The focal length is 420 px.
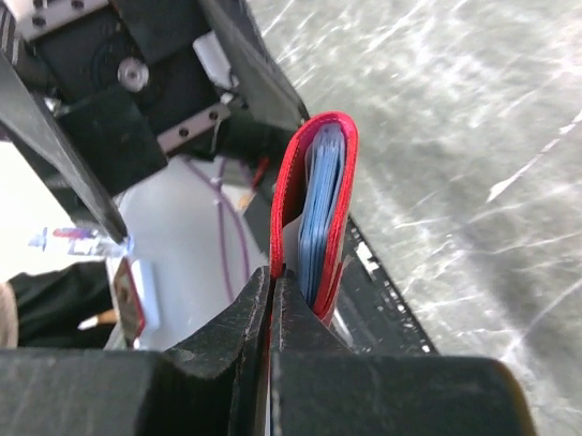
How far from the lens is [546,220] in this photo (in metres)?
0.278

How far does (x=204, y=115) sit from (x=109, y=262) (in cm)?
71.7

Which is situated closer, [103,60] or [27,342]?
[103,60]

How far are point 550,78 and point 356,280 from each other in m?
0.220

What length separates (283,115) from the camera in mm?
197

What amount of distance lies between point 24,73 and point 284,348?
180 mm

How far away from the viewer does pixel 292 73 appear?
50.1 centimetres

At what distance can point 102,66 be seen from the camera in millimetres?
219

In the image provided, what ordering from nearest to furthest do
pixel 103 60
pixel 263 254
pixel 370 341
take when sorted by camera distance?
pixel 103 60 → pixel 370 341 → pixel 263 254

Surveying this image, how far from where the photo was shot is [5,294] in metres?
1.178

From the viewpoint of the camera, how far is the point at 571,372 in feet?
0.841

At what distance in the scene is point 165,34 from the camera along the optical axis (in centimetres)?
21.8

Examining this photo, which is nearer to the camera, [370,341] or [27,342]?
[370,341]

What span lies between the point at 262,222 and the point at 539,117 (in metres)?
0.309

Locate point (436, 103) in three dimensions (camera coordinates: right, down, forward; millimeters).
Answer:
(121, -95, 350)

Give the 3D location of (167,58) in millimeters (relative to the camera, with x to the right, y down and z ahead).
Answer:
(-67, -87, 230)

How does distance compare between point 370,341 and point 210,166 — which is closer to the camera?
point 370,341

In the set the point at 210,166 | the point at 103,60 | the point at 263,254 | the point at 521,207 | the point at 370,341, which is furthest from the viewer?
the point at 210,166

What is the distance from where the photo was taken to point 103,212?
0.523 ft

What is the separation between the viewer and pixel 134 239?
0.821 m

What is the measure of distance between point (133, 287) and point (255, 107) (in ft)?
1.848

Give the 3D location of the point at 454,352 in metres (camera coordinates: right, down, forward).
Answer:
(0.124, 0.102, 0.314)

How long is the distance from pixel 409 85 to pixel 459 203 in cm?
11.8
